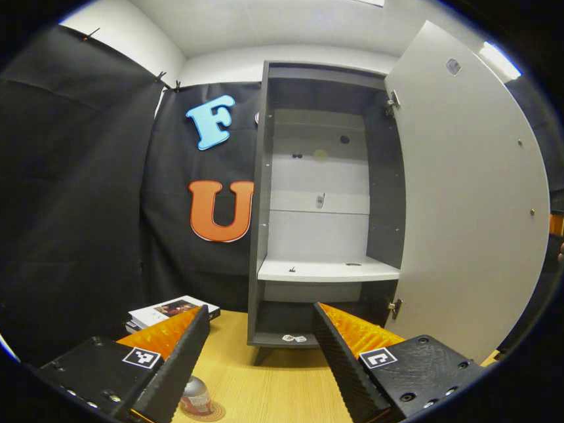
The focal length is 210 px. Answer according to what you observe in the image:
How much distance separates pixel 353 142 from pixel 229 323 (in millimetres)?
900

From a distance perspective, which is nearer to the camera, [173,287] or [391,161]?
[391,161]

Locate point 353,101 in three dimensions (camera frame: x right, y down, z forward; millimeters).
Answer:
(252, -424, 594)

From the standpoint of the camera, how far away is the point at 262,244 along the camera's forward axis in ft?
1.621

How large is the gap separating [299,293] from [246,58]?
1932 mm

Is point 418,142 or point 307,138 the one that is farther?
point 307,138

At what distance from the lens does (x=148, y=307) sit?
1.603 feet

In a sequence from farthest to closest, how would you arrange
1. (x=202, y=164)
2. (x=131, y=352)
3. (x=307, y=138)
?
(x=202, y=164)
(x=307, y=138)
(x=131, y=352)

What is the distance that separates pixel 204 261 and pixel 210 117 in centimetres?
79.9

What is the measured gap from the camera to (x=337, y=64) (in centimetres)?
45.8

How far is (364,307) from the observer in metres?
0.576

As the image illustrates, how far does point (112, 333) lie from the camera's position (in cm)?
56.1

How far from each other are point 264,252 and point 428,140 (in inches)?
20.52

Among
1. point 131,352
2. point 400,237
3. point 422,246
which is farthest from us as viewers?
point 400,237

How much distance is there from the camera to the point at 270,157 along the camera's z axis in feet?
1.897

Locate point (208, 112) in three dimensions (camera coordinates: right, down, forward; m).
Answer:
(-0.375, -0.592, 0.936)

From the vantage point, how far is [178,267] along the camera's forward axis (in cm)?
82.3

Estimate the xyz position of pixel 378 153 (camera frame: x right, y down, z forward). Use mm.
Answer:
(318, -217, 615)

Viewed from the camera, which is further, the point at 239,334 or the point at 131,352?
the point at 239,334

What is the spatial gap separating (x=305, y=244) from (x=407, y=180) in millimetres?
415

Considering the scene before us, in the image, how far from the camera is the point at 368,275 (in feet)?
1.357

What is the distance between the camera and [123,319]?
2.091 ft

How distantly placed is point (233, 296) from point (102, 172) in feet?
2.715
